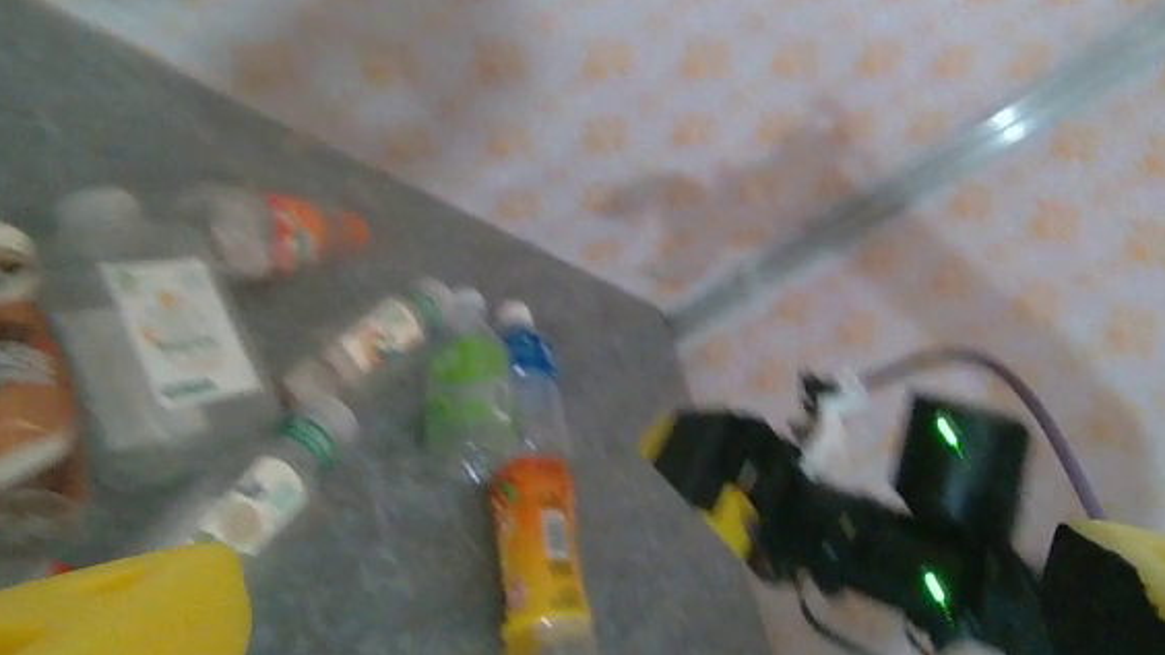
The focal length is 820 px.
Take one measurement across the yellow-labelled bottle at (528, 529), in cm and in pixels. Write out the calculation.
True span: about 5.8 cm
Edges: (497, 532), (575, 526)
Span in pixels = sqrt((575 - 497)^2 + (532 - 526)^2) = 78 px
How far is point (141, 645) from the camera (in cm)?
7.7
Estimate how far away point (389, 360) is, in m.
0.548
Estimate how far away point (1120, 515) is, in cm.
74.7
